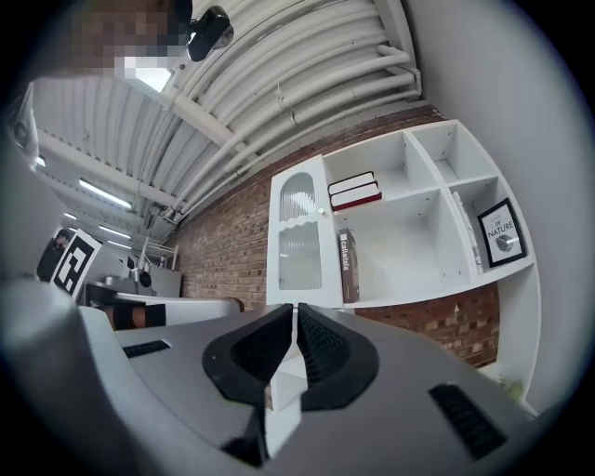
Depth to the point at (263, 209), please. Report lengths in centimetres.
About 123.0 cm from the camera.
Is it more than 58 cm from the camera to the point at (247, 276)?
yes
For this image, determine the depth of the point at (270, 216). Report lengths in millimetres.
About 664 mm from the camera.
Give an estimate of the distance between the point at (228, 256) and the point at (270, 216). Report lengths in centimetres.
Somewhere around 90.6 cm.
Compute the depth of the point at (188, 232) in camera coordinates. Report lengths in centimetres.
Somewhere near 230.3 cm.
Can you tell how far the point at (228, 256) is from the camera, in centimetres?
Approximately 130.9 cm.
